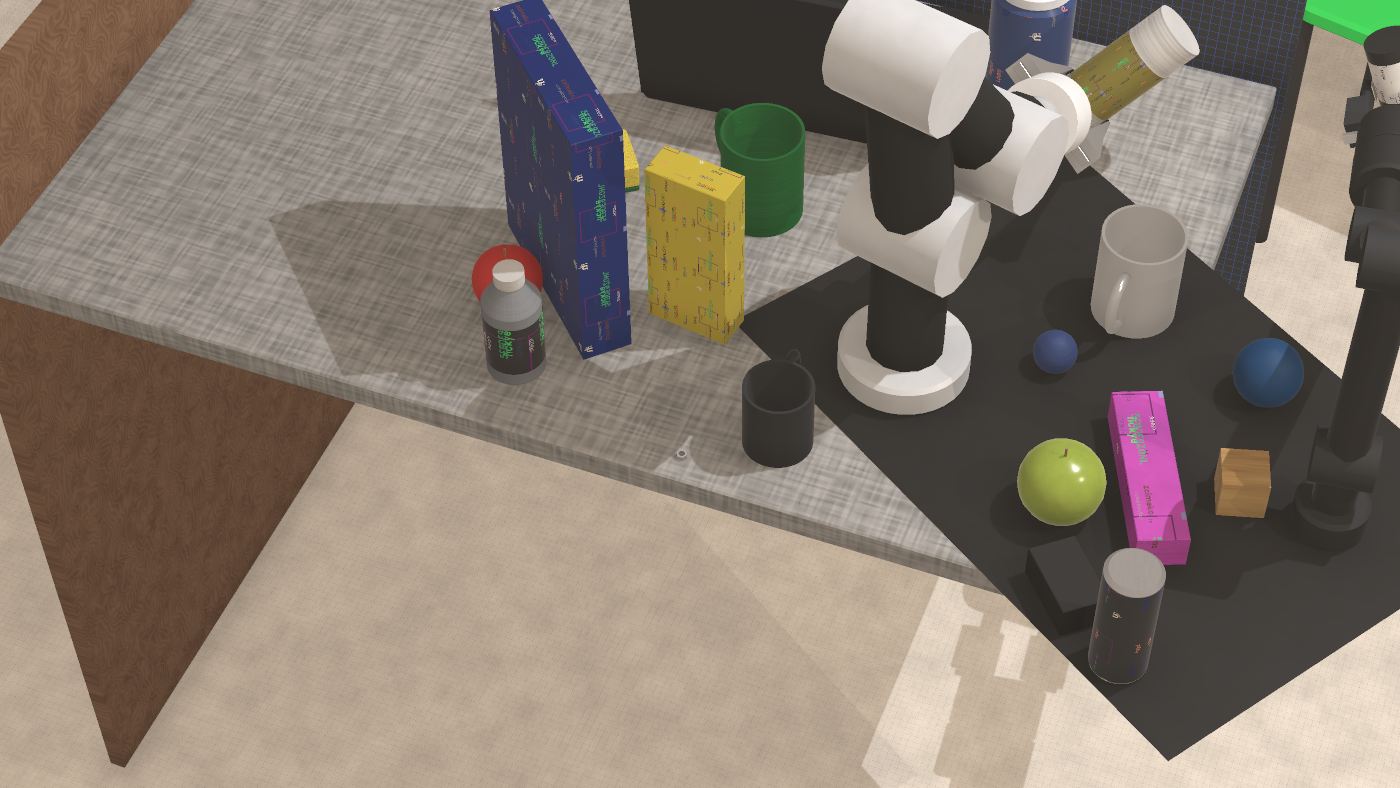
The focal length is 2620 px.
Q: Estimate depth: pixel column 211, row 735. Measure in meters.
A: around 3.34 m
Q: how far is the cube @ column 1242, row 483 from pixel column 913, row 10 in real life
Measure in meters.
A: around 0.55 m
Q: Which is farther from the spot the photo was taken from, the can @ column 1126, row 615 or pixel column 135, row 432?
A: pixel column 135, row 432
Q: How far is the box @ column 563, row 175 from where the picture was taken (meters)?
A: around 2.41 m
Q: Who is nearer to the camera, pixel column 575, row 375 or pixel column 913, row 10?
A: pixel column 913, row 10
Q: Estimate how far from the lens the cube @ column 1242, row 483 is. Measure in meters.
A: around 2.40 m
Q: Give me the range from the camera to pixel column 955, row 319. Measure in meters.
A: around 2.55 m
